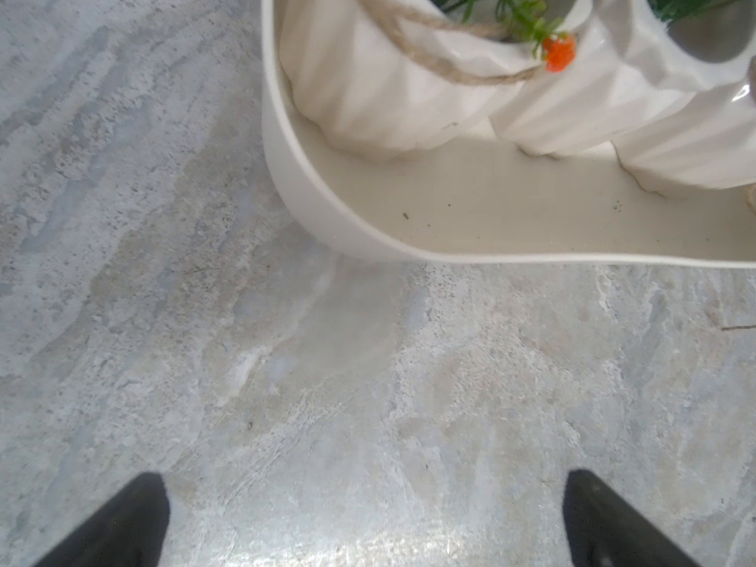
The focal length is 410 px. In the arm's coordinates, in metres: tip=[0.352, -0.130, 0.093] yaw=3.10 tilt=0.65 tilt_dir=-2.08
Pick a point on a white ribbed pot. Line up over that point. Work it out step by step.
White ribbed pot: pixel (714, 145)
Spot straight below the gripper: (303, 406)
Error right in the picture ≈ 0.180 m
Error up in the picture ≈ 0.108 m
Picture right, in the arm's axes = (cos(yaw), sin(yaw)) = (cos(3.10), sin(3.10)) = (-0.999, 0.042)
Picture up, in the arm's axes = (-sin(yaw), cos(yaw)) = (-0.042, -0.999)
Move = error right · picture right + error up · picture up = 0.180 · (-0.999, 0.042) + 0.108 · (-0.042, -0.999) = (-0.184, -0.100) m
Target = tip + move = (0.352, -0.130) + (-0.184, -0.100) = (0.168, -0.230) m
Distance to move = √((-0.184)² + (-0.100)²) = 0.209 m
Already lined up (within 0.02 m)? 0.209 ≥ 0.02, so no
